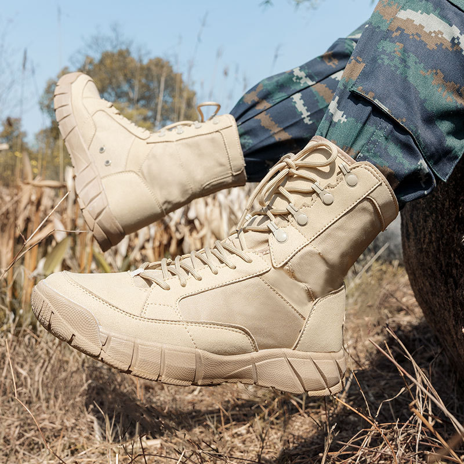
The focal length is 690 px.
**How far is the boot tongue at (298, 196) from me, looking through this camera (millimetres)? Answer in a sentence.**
From where the picture was taken, the boot tongue at (298, 196) is about 652 millimeters away.

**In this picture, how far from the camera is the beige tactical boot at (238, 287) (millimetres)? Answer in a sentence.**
In camera coordinates, the beige tactical boot at (238, 287) has a depth of 655 millimeters.

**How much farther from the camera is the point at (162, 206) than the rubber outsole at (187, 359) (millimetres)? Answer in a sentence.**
The distance from the camera to the point at (162, 206) exceeds that to the rubber outsole at (187, 359) by 161 millimeters.

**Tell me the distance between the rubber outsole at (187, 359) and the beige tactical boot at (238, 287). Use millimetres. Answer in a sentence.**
distance from the rubber outsole at (187, 359) to the beige tactical boot at (238, 287) is roughly 82 millimeters

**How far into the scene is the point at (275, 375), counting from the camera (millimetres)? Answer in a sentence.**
The distance from the camera to the point at (275, 375) is 660 millimeters.

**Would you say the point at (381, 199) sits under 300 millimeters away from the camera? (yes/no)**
no

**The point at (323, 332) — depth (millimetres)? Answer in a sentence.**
From the lens, the point at (323, 332) is about 671 millimeters away.

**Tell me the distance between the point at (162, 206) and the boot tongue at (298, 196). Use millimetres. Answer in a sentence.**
The segment joining the point at (162, 206) and the boot tongue at (298, 196) has a length of 208 millimeters.

